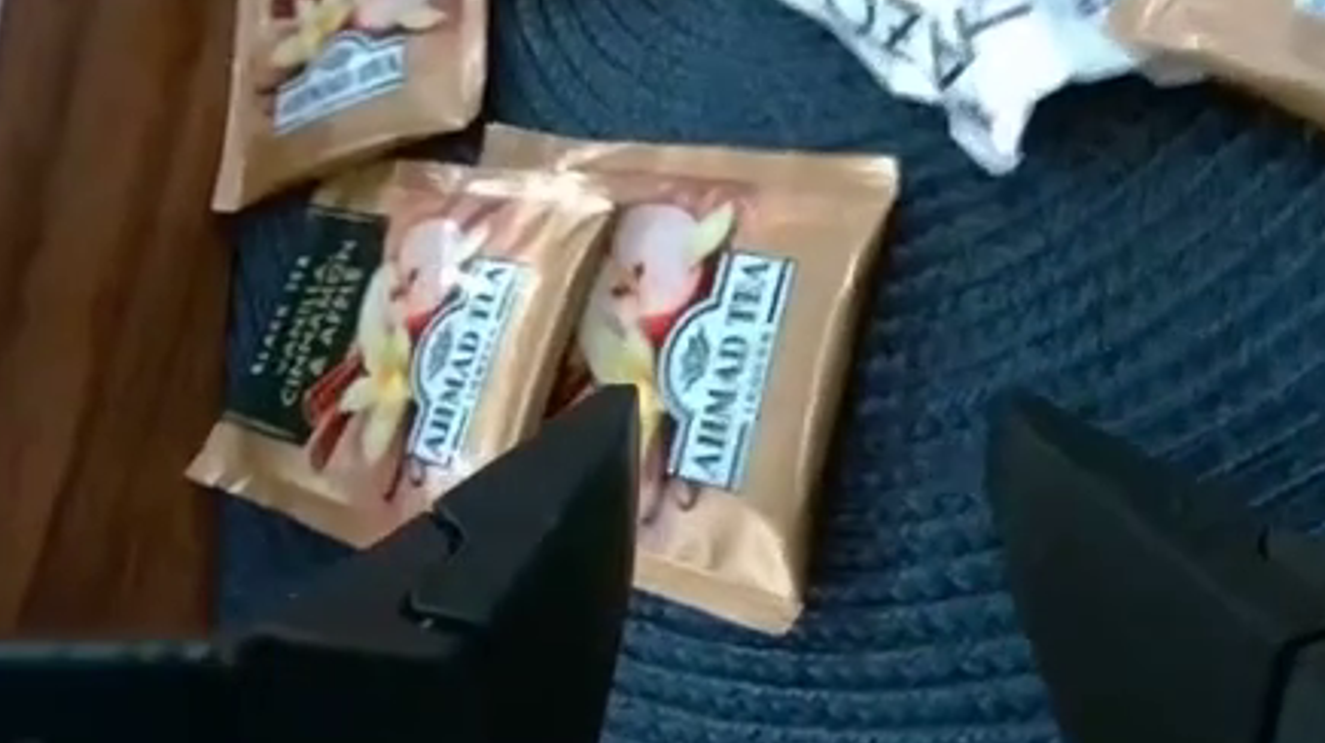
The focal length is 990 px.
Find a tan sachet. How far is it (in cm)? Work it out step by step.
Pixel: (714, 373)
Edge pixels: (656, 592), (691, 146)
Span in pixels = sqrt((691 - 656)**2 + (592 - 146)**2) = 447 px
Physical span ~ 6.7 cm
Depth = focal length * physical span / span in pixels = 990 * 6.7 / 447 = 14.8 cm
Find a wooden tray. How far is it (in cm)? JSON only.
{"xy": [53, 172], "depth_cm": 17.1}
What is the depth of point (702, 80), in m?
0.164
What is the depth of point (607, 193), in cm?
16.0
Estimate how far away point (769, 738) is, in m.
0.130
